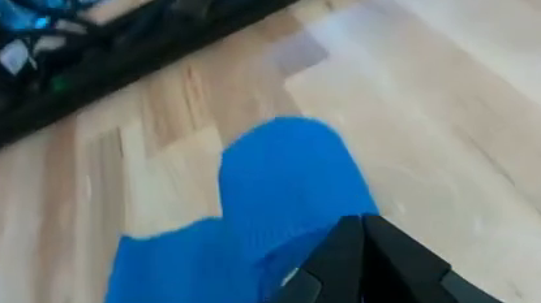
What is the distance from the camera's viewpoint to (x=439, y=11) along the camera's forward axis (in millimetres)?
245

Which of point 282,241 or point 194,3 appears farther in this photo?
point 194,3

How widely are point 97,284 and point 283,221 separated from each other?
120 millimetres

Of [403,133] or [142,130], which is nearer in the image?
[403,133]

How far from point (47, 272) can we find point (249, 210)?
0.451 feet

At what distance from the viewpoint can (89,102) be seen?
30.4 cm

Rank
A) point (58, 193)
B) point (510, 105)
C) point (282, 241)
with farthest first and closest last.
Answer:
point (58, 193) → point (510, 105) → point (282, 241)

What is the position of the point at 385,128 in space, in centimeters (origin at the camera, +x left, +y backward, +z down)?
(-5.6, -20.2, -1.1)

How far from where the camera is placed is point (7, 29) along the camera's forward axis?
0.285m

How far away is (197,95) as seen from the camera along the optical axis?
27.2 centimetres

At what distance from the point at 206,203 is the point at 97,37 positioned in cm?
17.2

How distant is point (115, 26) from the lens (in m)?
0.309

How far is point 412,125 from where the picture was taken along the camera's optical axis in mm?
197

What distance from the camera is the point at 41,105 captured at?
296mm

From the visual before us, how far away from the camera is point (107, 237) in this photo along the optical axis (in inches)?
8.53

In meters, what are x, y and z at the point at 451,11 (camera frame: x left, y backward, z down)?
(-0.107, -0.242, -0.083)

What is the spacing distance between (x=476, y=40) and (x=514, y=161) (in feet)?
0.276
